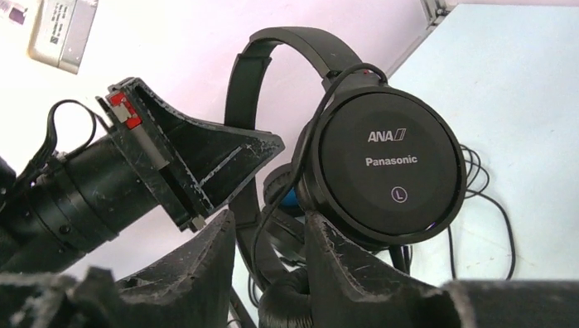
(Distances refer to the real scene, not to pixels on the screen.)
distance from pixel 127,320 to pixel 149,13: 578 millimeters.
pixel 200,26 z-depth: 576 millimeters.
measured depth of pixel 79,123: 535 millimeters.
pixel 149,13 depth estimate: 531 millimeters.
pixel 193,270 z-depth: 84 millimeters.
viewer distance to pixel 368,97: 151 millimeters.
